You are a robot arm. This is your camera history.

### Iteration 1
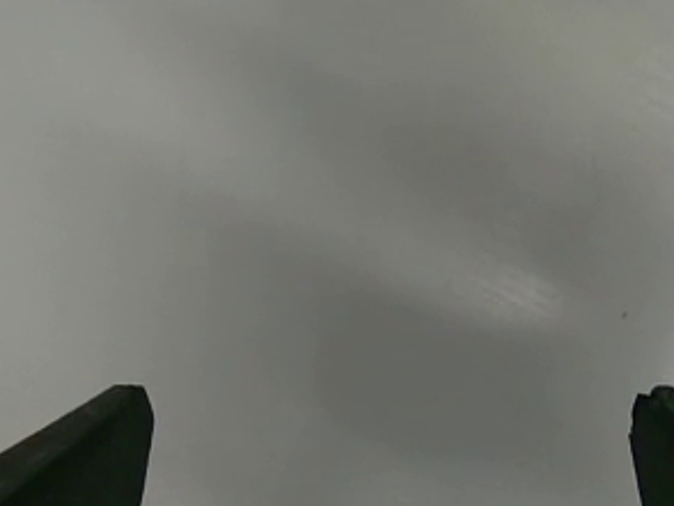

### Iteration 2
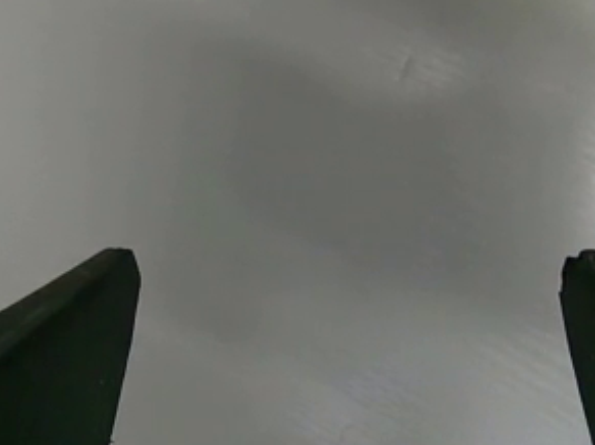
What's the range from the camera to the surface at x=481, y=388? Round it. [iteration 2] 24 cm
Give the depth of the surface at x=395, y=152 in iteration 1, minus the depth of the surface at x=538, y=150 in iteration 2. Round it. 4 cm
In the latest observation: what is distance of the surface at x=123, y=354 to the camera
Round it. 15 cm
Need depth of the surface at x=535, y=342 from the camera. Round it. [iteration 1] 25 cm
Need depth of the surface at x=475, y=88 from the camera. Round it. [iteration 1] 25 cm
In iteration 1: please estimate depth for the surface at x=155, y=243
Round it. 28 cm
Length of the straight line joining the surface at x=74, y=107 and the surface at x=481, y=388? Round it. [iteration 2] 15 cm
